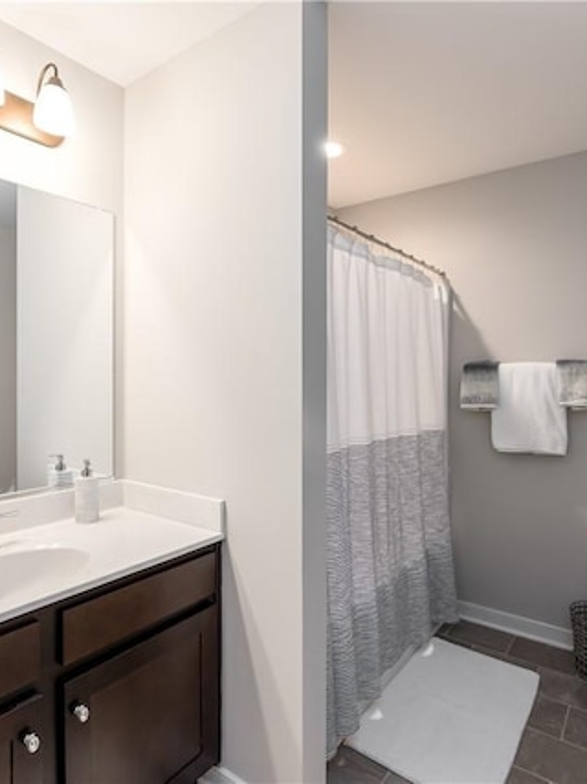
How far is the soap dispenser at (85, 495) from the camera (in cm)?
160.7
